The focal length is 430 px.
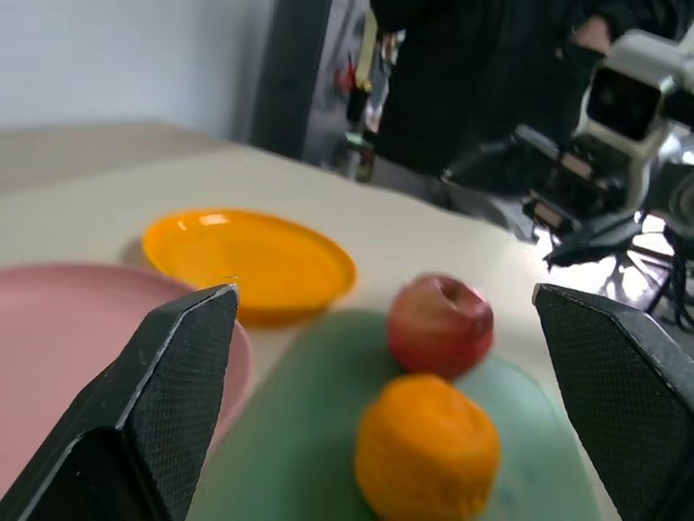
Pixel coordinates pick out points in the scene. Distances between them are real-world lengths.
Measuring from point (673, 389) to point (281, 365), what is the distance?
250mm

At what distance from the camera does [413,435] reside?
0.189 m

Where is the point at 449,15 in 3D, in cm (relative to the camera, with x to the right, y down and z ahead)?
(21.1, -51.0, 87.6)

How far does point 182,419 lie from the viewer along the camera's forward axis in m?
0.070

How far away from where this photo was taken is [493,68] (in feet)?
2.892

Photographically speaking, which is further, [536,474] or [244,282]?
[244,282]

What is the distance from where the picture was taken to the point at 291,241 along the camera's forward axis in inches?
18.65

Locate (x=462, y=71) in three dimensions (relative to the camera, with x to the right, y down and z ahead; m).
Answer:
(0.240, -0.399, 0.887)

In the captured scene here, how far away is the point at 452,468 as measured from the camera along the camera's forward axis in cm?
18.6

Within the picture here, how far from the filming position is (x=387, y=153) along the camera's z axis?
37.48 inches

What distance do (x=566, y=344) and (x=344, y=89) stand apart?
1283 mm

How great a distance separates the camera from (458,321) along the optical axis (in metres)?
0.287

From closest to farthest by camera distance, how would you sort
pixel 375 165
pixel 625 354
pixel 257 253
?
pixel 625 354 < pixel 257 253 < pixel 375 165

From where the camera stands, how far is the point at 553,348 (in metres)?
0.095

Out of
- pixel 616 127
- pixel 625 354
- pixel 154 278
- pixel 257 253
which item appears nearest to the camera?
pixel 625 354

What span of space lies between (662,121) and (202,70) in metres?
0.899

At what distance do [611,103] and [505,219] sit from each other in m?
0.662

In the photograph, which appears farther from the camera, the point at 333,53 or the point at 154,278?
the point at 333,53

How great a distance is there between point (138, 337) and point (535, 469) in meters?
0.264

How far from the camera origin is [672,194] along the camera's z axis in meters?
0.283

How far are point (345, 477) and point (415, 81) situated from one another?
2.826 ft

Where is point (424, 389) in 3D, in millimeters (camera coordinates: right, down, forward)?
(38, 63, 213)

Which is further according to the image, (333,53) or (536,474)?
(333,53)
